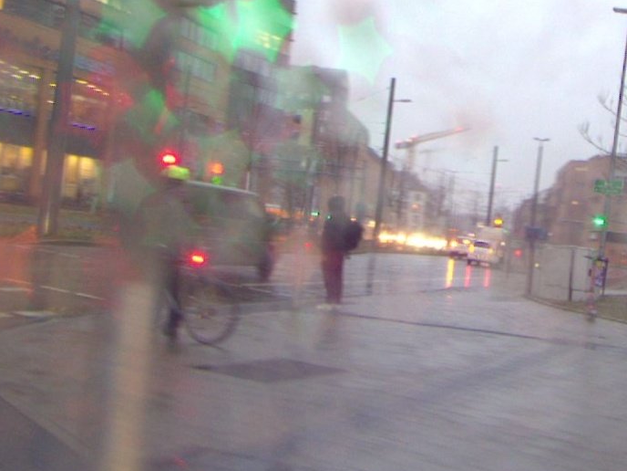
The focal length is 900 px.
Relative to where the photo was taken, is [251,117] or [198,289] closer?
[198,289]

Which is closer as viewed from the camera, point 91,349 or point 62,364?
point 62,364

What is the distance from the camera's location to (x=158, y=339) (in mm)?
4189

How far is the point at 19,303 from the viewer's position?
12231 millimetres

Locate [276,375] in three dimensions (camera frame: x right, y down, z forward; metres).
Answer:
(-0.31, 1.24, 8.37)

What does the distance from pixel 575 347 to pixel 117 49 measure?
73620 millimetres

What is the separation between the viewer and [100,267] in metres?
18.5

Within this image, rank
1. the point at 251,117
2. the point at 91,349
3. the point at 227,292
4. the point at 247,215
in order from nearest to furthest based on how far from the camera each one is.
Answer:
the point at 91,349 → the point at 227,292 → the point at 247,215 → the point at 251,117

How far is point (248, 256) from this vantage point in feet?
66.1

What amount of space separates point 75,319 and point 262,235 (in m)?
9.45

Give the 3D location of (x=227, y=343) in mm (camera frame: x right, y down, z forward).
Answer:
(-908, 1142, 10110)

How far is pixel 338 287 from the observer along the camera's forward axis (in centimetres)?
1516

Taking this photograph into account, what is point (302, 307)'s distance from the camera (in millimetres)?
15012

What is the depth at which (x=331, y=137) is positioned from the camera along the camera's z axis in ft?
144

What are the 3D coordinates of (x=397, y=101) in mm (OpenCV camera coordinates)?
(4998, -7470, 52115)

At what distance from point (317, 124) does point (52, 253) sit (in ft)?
28.5

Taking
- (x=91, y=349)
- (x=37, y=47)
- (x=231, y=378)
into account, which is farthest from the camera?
(x=37, y=47)

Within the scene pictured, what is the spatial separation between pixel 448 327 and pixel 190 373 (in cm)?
645

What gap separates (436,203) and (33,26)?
34.2 m

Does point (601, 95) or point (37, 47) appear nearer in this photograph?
point (601, 95)

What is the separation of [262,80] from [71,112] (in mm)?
10072

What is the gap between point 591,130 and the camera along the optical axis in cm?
2023

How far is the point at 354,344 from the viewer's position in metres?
10.8
